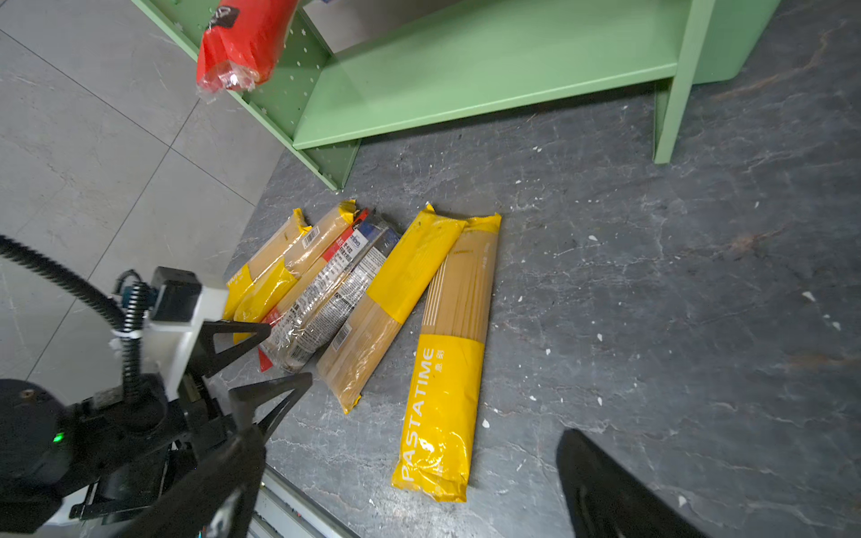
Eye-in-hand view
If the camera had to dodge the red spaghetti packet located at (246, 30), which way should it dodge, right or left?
right
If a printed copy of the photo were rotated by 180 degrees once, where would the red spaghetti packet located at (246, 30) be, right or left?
right
